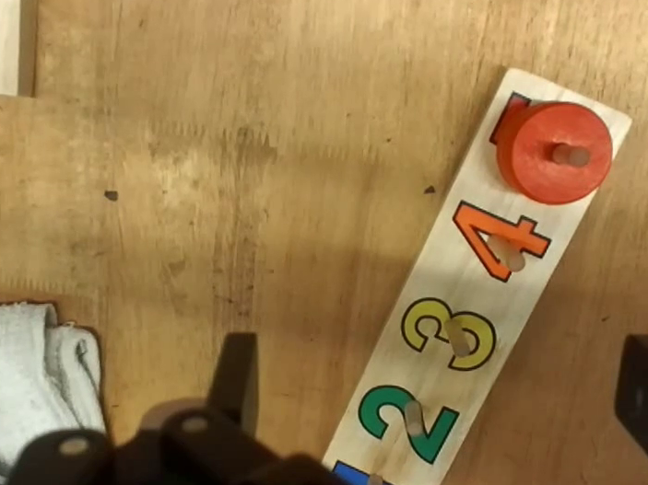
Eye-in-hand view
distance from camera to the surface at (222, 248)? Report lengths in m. 0.307 m.
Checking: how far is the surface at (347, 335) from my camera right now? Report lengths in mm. 308 mm.
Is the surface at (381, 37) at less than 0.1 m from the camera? No.
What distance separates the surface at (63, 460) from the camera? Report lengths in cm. 10.1 cm.
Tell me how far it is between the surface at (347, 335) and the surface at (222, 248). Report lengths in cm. 7.0 cm.
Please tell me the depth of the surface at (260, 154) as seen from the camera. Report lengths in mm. 297 mm.
